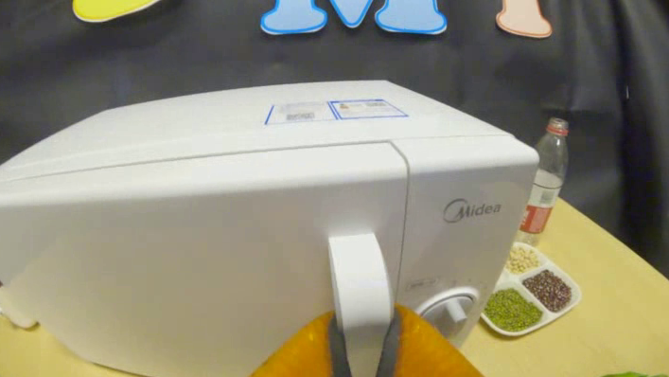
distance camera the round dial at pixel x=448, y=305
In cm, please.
15.9 centimetres

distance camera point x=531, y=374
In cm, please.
21.1 centimetres

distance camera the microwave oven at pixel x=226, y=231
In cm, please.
12.2 centimetres

